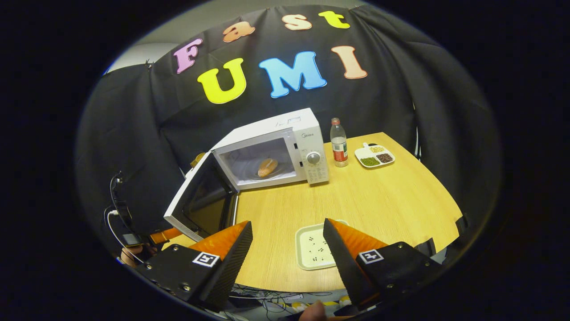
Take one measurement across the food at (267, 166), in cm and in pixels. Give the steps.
Real size ≈ 10.8 cm
Edges: (258, 176), (275, 159)
Size in pixels = √((275 - 258)² + (176 - 159)²) = 24 px
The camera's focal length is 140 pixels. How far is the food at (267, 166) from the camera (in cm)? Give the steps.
Depth = focal length × real size / size in pixels = 140 × 10.8 / 24 = 63.0 cm
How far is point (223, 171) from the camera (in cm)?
54.4
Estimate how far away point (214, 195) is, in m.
0.423
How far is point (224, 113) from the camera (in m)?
0.788
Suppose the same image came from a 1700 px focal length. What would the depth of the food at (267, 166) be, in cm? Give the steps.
Depth = focal length × real size / size in pixels = 1700 × 10.8 / 24 = 765.0 cm
